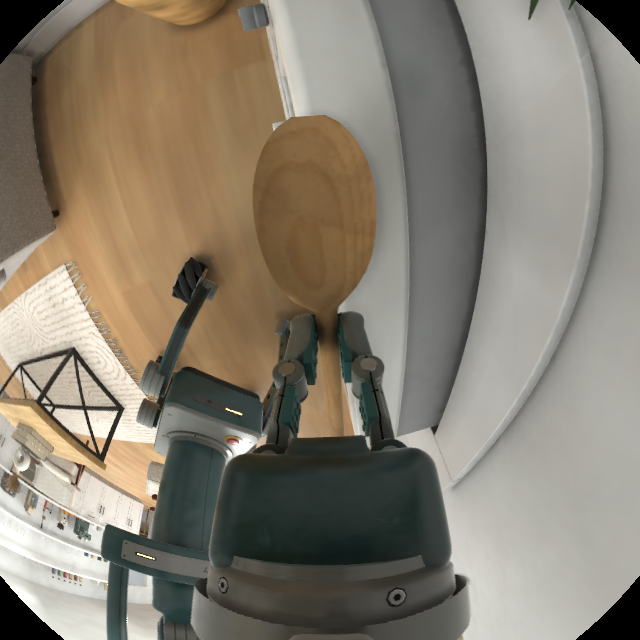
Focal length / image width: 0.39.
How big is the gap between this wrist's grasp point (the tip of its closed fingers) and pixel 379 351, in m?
0.084

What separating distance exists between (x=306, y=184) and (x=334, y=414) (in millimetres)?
145

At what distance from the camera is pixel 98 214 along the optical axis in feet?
1.867

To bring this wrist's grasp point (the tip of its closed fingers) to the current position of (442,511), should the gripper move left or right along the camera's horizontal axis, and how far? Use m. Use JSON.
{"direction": "right", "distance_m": 0.024}

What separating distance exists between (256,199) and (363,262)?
53 millimetres

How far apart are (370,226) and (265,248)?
4.4 centimetres

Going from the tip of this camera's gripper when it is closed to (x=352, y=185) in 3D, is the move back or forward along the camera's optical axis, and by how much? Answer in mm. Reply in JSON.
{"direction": "back", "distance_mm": 34}

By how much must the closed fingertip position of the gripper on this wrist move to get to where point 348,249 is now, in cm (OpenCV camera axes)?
(0.8, -4.0, -1.7)

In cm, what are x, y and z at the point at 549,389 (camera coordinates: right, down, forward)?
(14.7, 4.5, 10.5)

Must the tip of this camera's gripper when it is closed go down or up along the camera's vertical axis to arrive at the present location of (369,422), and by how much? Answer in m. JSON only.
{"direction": "down", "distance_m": 0.025}

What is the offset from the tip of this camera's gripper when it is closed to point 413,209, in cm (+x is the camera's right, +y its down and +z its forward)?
(5.3, -7.6, 1.2)

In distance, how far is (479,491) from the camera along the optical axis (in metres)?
0.189

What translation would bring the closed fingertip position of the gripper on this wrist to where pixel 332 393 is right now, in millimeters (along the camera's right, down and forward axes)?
(4, 37, 30)

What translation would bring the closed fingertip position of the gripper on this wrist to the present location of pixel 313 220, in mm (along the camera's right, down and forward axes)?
(-7, -49, -27)

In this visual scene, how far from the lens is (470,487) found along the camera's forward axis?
8.30 inches

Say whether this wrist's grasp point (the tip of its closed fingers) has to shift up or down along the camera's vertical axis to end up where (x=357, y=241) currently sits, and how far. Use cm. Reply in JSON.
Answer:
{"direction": "up", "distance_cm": 4.3}

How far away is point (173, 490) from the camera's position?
0.400 metres

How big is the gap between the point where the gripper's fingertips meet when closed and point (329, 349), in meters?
0.009

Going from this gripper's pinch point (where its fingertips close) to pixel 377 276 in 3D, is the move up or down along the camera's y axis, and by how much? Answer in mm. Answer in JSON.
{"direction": "up", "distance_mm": 37}

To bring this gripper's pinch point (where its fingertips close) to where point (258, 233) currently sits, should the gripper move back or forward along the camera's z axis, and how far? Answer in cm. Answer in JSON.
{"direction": "back", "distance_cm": 3.4}
